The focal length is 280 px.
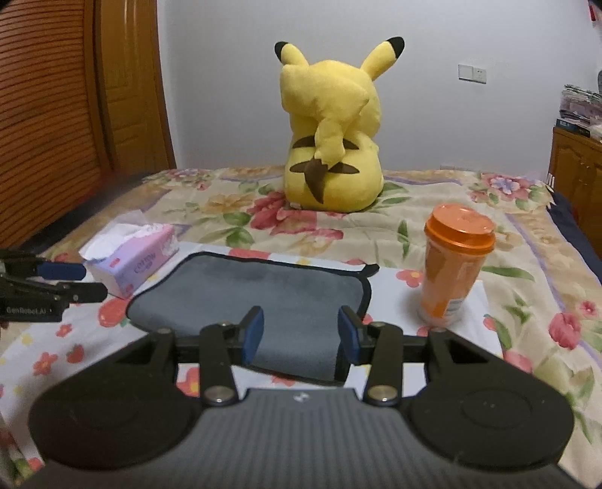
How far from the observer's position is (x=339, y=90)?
19.37 inches

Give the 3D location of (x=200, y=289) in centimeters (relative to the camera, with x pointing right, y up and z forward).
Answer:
(-14.5, -6.0, 37.3)

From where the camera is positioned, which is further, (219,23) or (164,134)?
(164,134)

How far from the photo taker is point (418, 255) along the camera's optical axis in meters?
0.462

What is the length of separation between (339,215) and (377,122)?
0.857 feet

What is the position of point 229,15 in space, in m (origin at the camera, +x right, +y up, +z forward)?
(-0.456, 1.428, 1.229)

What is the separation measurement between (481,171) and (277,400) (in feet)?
5.767

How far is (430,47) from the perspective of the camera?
3.595ft

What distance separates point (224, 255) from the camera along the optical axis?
0.461 meters

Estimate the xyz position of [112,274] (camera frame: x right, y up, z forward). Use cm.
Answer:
(-28.7, -4.1, 34.6)

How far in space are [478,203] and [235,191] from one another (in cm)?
70.4

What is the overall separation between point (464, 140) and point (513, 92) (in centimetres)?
45.6

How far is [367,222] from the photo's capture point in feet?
1.909

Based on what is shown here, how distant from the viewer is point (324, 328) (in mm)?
299

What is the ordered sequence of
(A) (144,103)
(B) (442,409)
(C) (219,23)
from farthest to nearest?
(A) (144,103), (C) (219,23), (B) (442,409)

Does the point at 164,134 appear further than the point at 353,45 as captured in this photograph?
Yes

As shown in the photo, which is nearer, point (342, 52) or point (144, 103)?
point (342, 52)

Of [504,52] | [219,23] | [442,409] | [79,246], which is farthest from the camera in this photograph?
[219,23]

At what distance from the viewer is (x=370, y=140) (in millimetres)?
644

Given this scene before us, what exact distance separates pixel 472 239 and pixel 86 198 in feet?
3.308

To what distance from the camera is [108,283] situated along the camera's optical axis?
1.203 feet

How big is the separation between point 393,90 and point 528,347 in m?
1.444

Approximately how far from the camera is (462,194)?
0.678 meters
